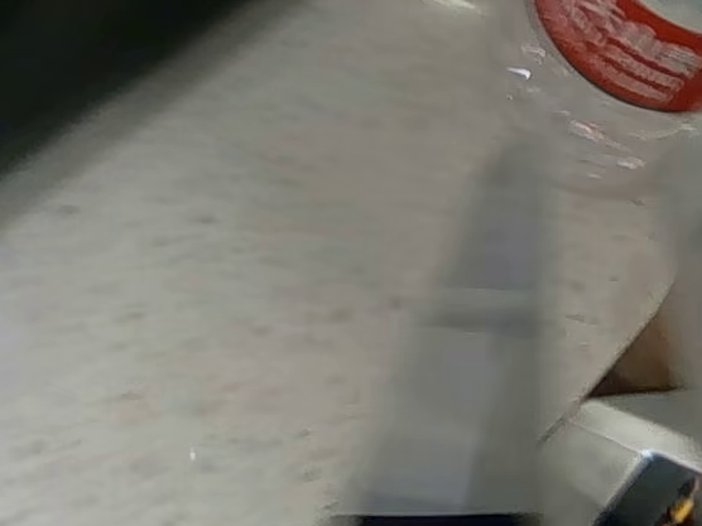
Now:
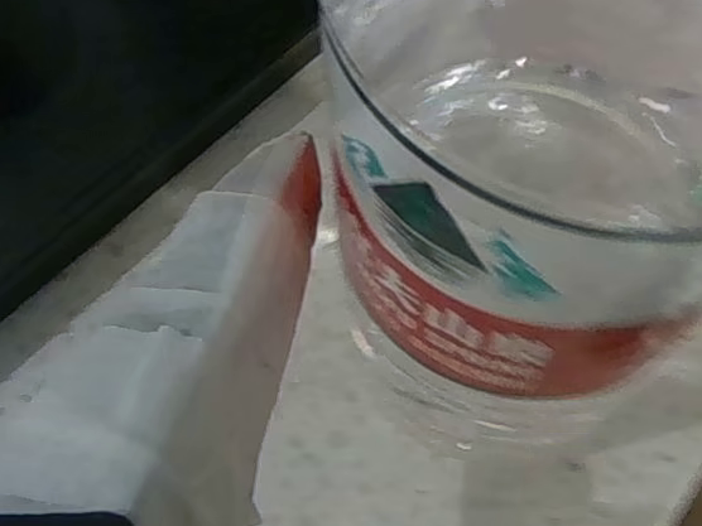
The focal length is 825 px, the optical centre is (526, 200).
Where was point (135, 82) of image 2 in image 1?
out of view
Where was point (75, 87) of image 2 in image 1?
out of view
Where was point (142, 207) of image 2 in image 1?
out of view
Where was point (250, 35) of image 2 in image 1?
out of view
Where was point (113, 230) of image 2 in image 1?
out of view
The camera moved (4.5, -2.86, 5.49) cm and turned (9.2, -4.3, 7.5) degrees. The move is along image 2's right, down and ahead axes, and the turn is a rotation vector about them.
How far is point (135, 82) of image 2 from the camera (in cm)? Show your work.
In image 1: out of view, so can't triangulate
Estimated depth ~ 21.0 cm
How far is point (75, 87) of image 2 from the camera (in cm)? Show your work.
In image 1: out of view, so can't triangulate
Estimated depth ~ 20.7 cm
